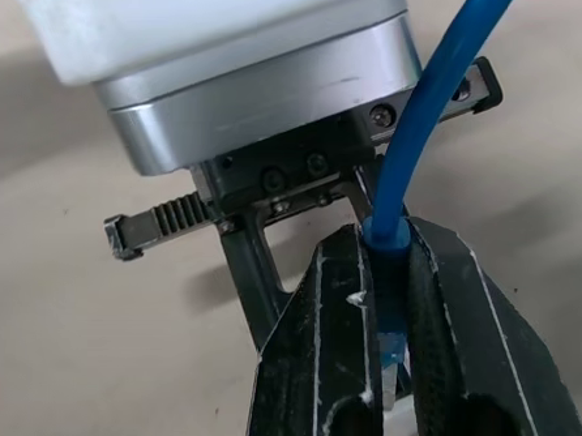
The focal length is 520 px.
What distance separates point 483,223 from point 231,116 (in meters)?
0.119

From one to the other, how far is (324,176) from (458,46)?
0.048 metres

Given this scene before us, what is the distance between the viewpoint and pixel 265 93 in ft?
0.223

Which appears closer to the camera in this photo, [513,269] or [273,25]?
[273,25]

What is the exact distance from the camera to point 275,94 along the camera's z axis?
68mm

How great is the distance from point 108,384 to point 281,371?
0.377 feet

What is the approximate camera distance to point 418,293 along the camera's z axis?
0.078 metres

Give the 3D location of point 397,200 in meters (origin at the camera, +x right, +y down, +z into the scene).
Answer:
(0.017, -0.003, 0.080)

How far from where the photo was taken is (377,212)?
0.082m

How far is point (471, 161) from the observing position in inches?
7.03

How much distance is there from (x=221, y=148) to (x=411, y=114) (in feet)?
0.091

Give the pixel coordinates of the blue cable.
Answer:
(427, 103)

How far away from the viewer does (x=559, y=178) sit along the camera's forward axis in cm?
16.8

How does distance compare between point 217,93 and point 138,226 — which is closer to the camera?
point 217,93

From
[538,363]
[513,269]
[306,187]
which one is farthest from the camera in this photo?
[513,269]

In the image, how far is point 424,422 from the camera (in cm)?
7.1

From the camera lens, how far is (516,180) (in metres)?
0.171

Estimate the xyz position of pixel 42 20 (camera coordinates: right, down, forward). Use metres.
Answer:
(-0.028, -0.022, 0.059)
